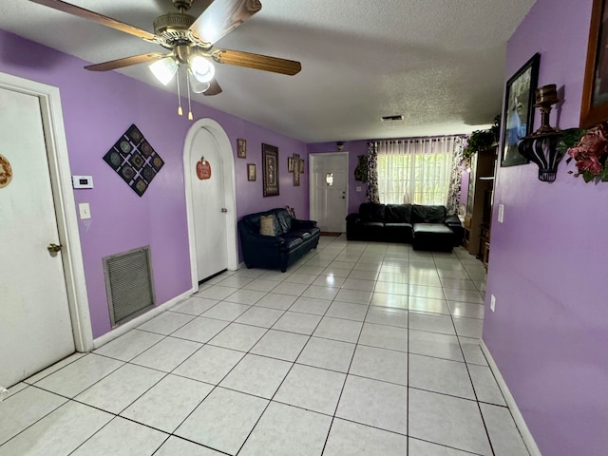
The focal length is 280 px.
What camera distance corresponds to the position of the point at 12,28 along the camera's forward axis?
1.75 metres

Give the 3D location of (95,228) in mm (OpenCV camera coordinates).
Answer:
(-1737, 4, 2338)

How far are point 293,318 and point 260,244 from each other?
163 cm

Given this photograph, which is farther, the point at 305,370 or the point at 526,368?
the point at 305,370

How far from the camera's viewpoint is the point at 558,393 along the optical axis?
1208mm

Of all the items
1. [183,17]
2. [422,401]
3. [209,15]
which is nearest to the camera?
[209,15]

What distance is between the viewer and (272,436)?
1.52m

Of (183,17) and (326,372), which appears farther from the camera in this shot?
(326,372)

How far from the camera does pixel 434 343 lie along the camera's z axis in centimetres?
237

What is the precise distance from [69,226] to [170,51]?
1.51 m

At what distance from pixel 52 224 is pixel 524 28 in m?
3.48

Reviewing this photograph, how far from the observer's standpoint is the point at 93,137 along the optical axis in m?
2.29

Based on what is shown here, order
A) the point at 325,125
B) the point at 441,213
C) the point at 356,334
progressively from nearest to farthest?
the point at 356,334 < the point at 325,125 < the point at 441,213

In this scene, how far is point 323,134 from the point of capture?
18.9 feet

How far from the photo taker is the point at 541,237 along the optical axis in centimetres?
141

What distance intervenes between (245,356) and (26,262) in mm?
1707

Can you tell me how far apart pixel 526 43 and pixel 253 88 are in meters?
2.27

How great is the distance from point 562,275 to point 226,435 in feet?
5.97

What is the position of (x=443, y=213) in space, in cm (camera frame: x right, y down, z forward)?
(306, -32, 617)

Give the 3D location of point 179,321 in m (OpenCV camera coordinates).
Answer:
(-1.25, 0.93, 2.80)

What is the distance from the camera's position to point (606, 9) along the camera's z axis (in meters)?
0.97

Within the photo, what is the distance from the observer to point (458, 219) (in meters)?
5.55

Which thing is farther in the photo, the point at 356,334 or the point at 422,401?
the point at 356,334
